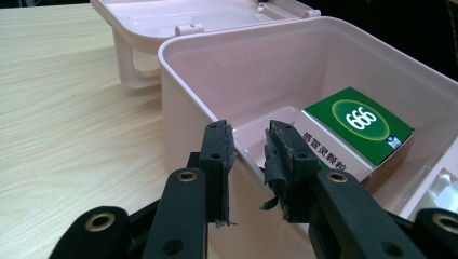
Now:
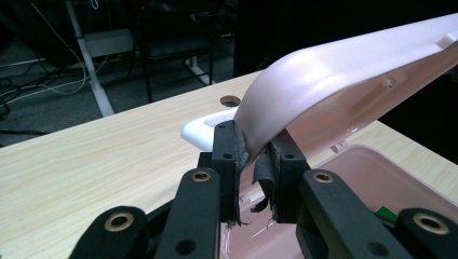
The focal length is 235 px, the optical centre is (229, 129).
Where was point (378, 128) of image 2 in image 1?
hidden
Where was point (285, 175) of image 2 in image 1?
on the gripper
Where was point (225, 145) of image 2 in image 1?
on the gripper
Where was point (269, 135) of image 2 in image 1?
moved
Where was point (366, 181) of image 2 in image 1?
[334, 64]
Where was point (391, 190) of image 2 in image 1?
[360, 68]
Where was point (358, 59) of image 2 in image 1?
out of view
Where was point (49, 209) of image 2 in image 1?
out of view
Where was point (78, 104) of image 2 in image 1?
hidden
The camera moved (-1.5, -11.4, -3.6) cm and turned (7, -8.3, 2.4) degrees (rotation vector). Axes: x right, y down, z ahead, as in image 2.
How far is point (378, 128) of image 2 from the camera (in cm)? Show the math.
In image 1: hidden, so can't triangulate
Depth by eye ≈ 51.0 cm
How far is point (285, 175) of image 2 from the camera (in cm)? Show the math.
In image 1: it moves with the camera, so can't triangulate
Depth by eye ≈ 7.5 cm
